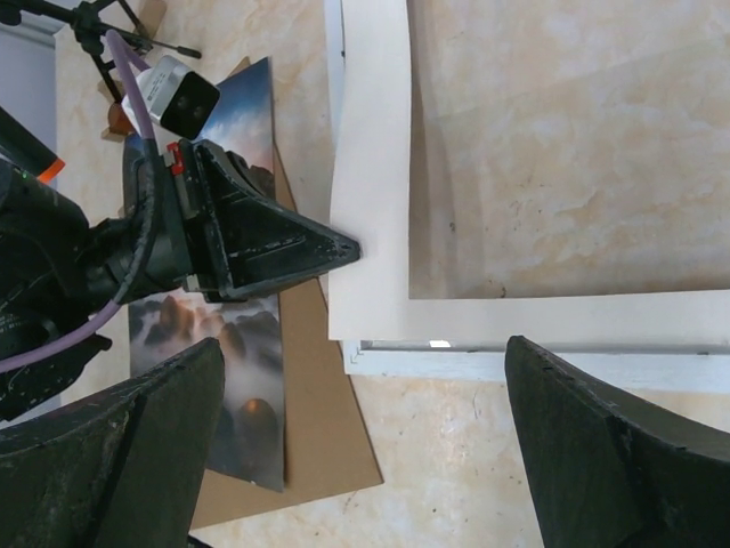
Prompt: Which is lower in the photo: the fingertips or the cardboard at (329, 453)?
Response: the cardboard at (329, 453)

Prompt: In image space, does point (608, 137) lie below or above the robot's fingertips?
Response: above

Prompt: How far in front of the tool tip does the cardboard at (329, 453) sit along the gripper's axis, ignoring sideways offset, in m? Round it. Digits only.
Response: 0.07

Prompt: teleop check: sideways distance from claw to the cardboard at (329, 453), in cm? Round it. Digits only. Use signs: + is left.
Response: 4

